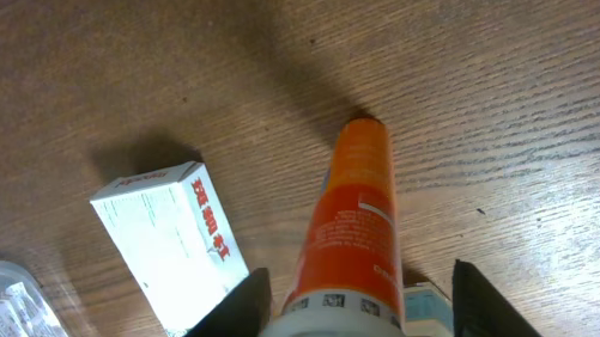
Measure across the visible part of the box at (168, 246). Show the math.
Actual span ≈ 5.5 cm
Opposite edges: (129, 269), (225, 214)
Span in pixels = √((225 - 129)² + (269 - 214)²) = 111 px
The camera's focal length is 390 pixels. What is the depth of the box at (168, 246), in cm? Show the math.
Distance from the camera = focal length × actual span / span in pixels = 390 × 5.5 / 111 = 19.3 cm
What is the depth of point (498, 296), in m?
0.076
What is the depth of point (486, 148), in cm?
19.4
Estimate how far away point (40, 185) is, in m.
0.226
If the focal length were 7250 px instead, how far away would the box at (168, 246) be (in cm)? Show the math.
Distance from the camera = focal length × actual span / span in pixels = 7250 × 5.5 / 111 = 359.2 cm
